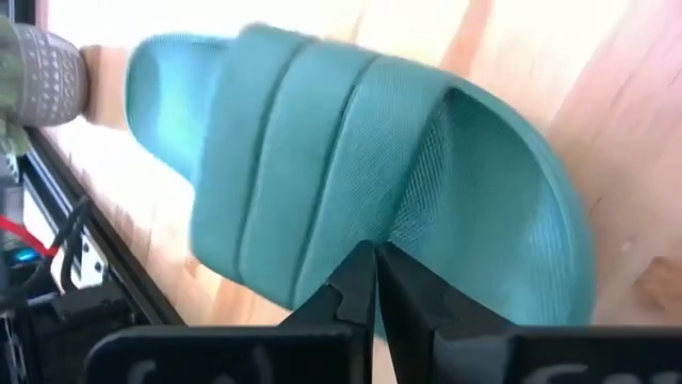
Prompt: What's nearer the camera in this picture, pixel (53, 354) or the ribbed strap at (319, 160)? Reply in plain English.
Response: Between pixel (53, 354) and the ribbed strap at (319, 160), the one that comes first in depth is the ribbed strap at (319, 160).

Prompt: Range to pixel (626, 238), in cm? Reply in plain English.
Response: From the lens, pixel (626, 238) is about 11.4 centimeters away.

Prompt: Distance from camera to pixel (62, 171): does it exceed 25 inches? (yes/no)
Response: No

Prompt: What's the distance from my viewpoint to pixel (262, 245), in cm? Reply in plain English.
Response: Measured from the camera, pixel (262, 245) is 12.9 centimeters away.

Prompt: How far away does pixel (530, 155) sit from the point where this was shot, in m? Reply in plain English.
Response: Pixel (530, 155) lies at roughly 0.107 meters from the camera.

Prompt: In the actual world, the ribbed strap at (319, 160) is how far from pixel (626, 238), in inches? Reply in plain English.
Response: The distance of the ribbed strap at (319, 160) from pixel (626, 238) is about 4.2 inches.

